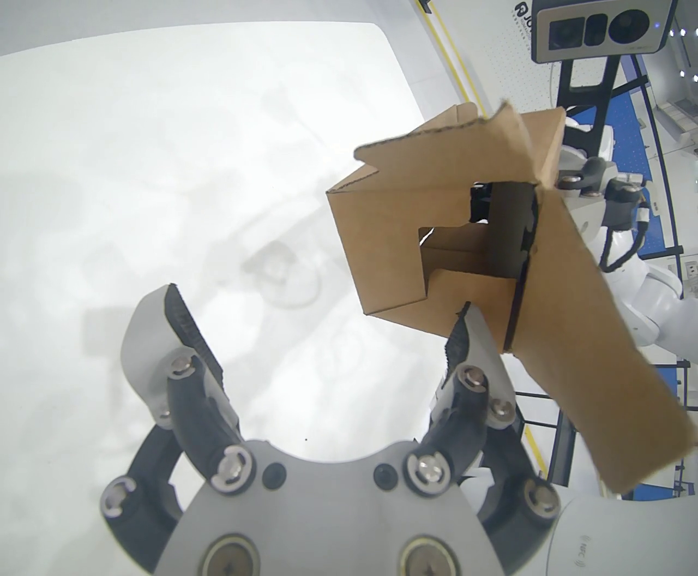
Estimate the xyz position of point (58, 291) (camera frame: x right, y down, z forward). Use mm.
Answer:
(-190, -1, 168)

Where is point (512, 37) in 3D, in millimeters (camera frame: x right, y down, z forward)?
(1455, -2070, 1911)

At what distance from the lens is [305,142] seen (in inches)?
12.91

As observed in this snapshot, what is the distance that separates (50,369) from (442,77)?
2915mm

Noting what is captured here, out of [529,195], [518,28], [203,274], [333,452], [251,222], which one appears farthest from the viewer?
[518,28]

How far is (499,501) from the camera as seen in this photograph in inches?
2.63

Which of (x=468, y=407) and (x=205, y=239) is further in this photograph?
(x=205, y=239)

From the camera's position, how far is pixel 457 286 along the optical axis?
4.75 inches

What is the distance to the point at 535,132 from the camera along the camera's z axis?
9.3 centimetres

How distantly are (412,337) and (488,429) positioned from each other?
0.36m

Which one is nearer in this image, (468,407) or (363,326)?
(468,407)

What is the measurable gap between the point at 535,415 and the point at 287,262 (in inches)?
114.47

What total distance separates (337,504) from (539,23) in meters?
0.23

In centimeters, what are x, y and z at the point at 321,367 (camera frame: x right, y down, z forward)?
(-1.4, 8.7, 30.6)

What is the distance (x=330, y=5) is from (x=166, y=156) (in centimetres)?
184.7

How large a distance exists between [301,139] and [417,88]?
203.5cm

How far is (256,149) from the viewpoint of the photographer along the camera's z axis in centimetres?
28.3

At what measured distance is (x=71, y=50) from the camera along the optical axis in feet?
0.60

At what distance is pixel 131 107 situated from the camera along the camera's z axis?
0.21m

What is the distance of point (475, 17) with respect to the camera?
1975 millimetres

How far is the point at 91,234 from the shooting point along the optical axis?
186 mm

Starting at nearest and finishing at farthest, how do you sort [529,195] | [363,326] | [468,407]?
[468,407], [529,195], [363,326]

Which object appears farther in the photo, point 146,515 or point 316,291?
point 316,291
